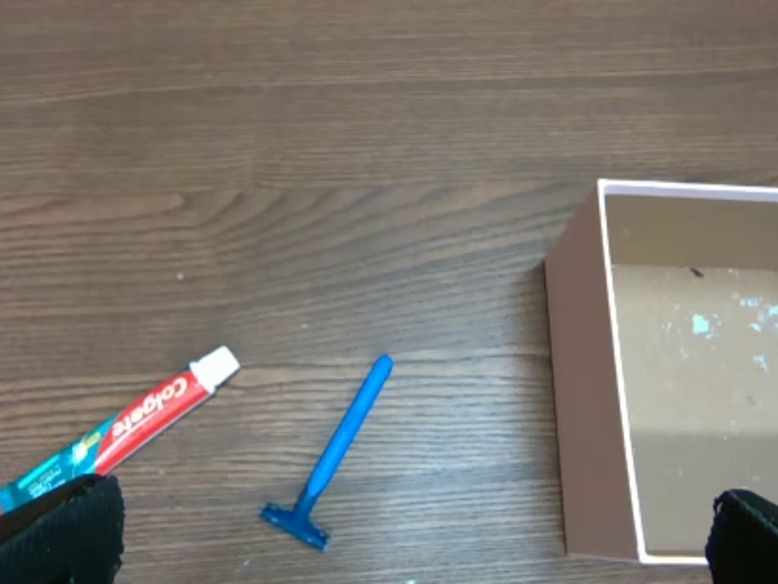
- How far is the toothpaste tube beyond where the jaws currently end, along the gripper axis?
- 20.2 centimetres ahead.
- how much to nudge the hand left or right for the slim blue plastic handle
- Best guess: 3.7 centimetres left.
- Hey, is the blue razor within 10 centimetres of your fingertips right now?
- no
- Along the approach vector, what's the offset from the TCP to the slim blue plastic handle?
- 21.4 centimetres or so.
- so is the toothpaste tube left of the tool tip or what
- yes
